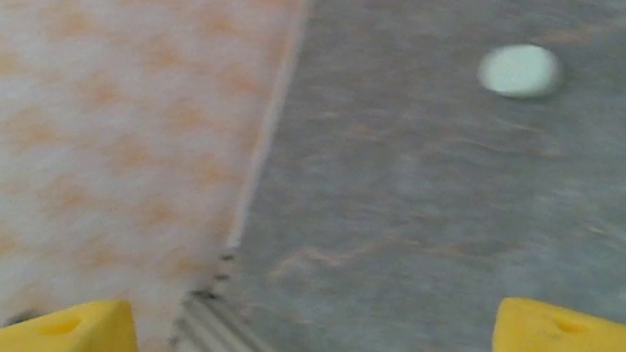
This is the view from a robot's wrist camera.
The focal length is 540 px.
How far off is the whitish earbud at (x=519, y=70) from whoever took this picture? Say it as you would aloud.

four hundred forty-six millimetres

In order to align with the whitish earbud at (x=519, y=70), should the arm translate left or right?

right

